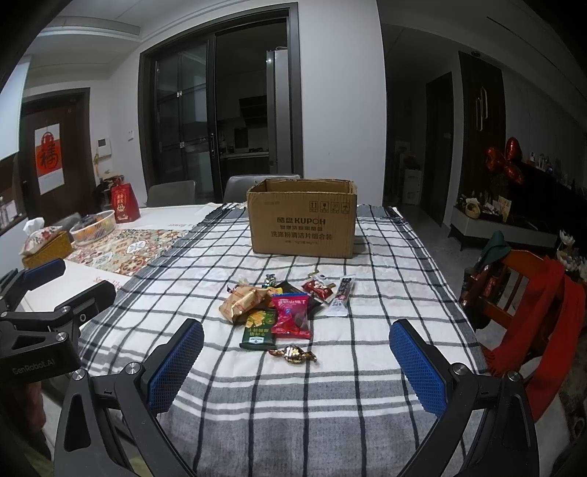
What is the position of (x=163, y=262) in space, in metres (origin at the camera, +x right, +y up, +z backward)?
(-0.348, -0.024, -0.514)

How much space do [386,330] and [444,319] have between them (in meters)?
0.117

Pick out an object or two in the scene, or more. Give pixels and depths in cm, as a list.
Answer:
- open cardboard box (302, 222): 47.8 cm
- gold-wrapped candy (294, 355): 27.1 cm
- green packet (259, 328): 31.6 cm
- pink packet (292, 316): 32.0 cm
- red packet (317, 288): 38.9 cm
- orange packet (240, 302): 33.7 cm

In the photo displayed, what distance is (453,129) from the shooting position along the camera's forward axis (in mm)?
1956

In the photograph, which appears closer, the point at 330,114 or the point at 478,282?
the point at 478,282

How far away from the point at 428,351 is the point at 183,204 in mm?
1170

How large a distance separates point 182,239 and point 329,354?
0.561 meters

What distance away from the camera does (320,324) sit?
336 mm

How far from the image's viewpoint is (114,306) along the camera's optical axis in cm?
35.3

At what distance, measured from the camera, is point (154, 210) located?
3.226ft

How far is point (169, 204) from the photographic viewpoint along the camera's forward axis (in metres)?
1.036

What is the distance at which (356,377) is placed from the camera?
24.6 centimetres

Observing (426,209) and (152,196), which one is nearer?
(152,196)

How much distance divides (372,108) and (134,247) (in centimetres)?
159.4

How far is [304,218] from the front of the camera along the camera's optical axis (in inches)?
18.59

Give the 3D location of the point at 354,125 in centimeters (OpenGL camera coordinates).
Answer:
(39.7, 88.6, -135.8)

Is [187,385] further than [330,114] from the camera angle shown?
No

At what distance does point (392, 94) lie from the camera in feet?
9.017
